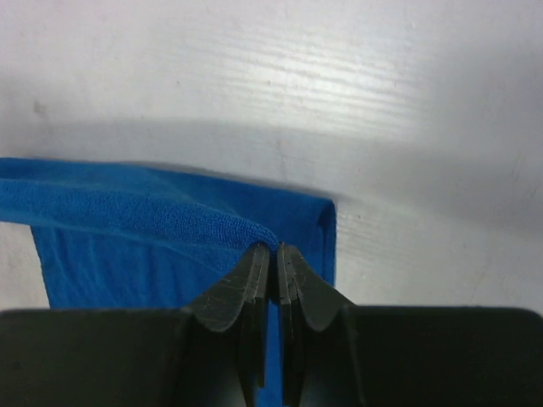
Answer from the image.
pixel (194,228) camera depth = 0.181 m
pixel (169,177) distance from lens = 0.244 m
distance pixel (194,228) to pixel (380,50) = 0.133 m
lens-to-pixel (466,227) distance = 0.187 m
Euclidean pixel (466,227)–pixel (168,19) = 0.218 m
